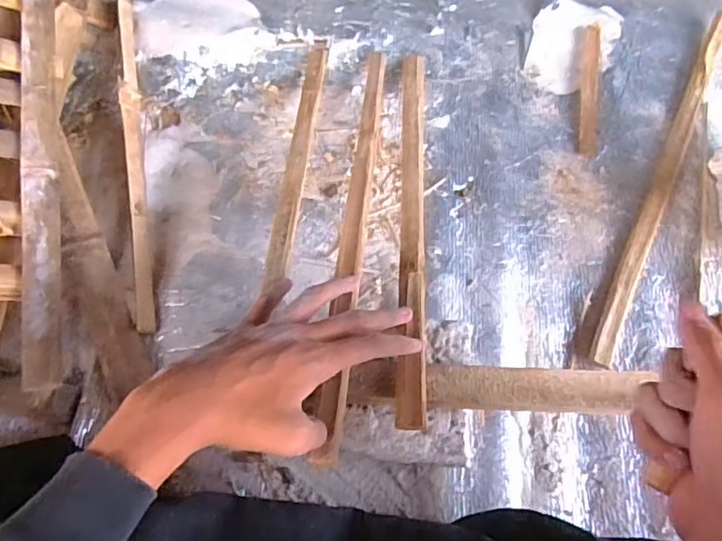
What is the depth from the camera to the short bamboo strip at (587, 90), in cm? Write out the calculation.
Edges: (591, 25), (587, 157)
True size across the view ≈ 16.0 cm
Size in the image = √((591 - 587)² + (157 - 25)²) = 132 px
Focal length ≈ 570 px
Depth = focal length × true size / size in the image = 570 × 16.0 / 132 = 69.1 cm
